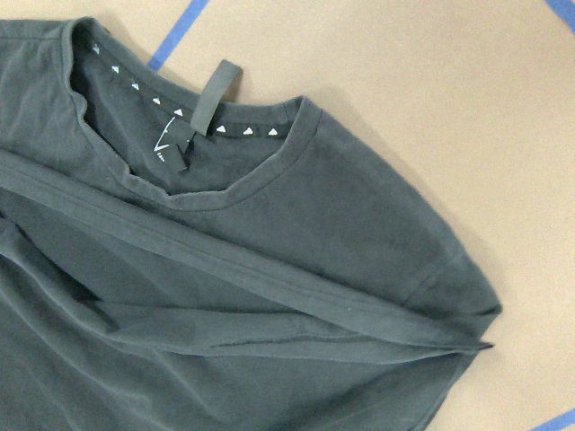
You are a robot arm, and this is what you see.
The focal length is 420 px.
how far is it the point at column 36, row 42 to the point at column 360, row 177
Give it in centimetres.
27.8 centimetres
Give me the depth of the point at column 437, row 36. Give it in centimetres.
25.7 centimetres
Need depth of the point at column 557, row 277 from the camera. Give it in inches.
10.8 inches
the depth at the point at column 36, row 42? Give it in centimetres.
33.0 centimetres
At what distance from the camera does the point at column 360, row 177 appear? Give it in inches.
11.5 inches
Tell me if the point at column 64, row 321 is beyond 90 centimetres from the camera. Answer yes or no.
no
